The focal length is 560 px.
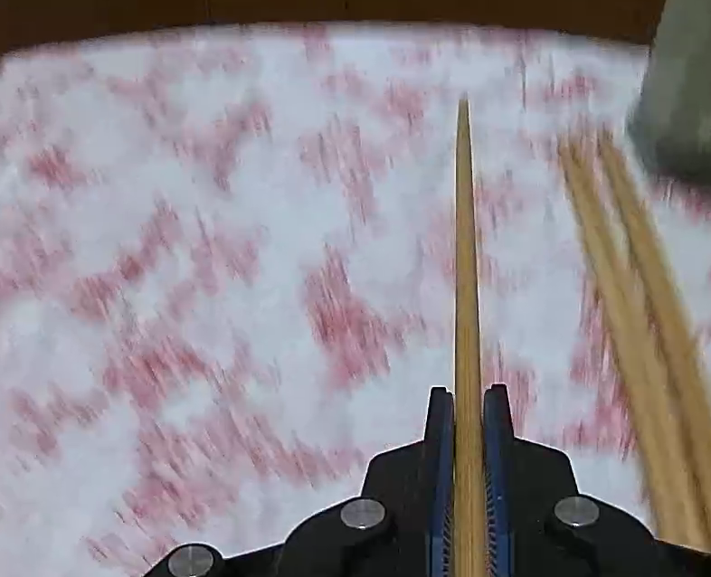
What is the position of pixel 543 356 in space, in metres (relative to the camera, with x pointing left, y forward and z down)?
(-0.062, 0.178, 0.023)

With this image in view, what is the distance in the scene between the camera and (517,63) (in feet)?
0.995

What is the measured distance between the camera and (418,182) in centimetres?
23.8

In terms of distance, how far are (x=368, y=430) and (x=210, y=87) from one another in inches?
8.86

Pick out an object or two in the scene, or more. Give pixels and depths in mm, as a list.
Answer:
- wooden chopstick (467, 256): 164 mm

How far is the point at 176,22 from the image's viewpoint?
138.0 cm

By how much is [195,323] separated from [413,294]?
0.260 feet

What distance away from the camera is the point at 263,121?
0.274m

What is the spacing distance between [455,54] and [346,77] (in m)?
0.071

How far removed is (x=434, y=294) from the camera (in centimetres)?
19.8

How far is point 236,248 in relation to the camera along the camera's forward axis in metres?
0.217

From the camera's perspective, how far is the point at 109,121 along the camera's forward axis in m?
0.286

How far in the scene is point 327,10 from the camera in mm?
1319

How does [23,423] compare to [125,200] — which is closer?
[23,423]

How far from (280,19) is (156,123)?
124.3 cm

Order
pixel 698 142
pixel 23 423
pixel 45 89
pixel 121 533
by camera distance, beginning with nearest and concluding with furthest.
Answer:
pixel 121 533, pixel 23 423, pixel 698 142, pixel 45 89

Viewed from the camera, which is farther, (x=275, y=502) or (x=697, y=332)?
(x=697, y=332)

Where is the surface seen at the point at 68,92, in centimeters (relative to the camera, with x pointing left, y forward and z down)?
(19.4, 31.5, -12.1)
